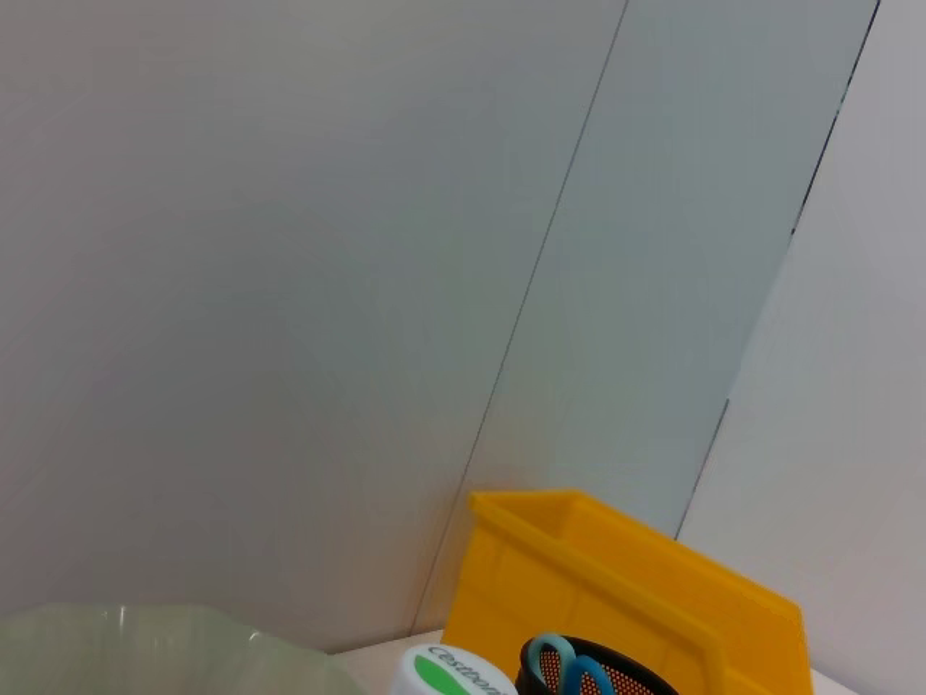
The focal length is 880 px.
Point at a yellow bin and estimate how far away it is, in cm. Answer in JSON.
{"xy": [622, 581], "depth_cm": 51.9}
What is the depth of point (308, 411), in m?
0.49
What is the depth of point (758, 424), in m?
0.91
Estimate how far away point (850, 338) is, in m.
0.87
